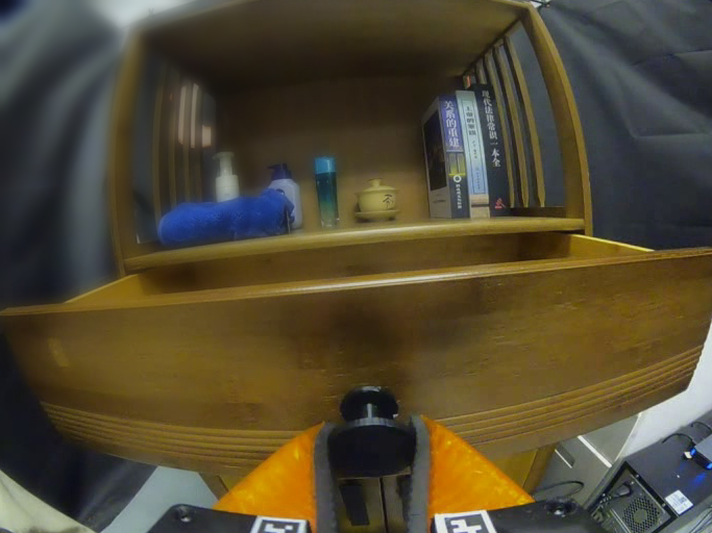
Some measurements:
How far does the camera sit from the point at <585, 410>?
147 mm

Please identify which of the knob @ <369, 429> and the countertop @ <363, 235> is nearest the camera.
The knob

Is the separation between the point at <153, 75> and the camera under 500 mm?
Nope

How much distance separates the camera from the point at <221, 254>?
309 mm

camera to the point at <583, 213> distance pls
305 mm

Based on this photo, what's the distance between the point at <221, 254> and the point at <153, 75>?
1122 mm

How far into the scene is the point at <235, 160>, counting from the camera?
600 mm

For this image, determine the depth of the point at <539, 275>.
135 mm

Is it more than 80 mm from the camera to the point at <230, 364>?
Yep

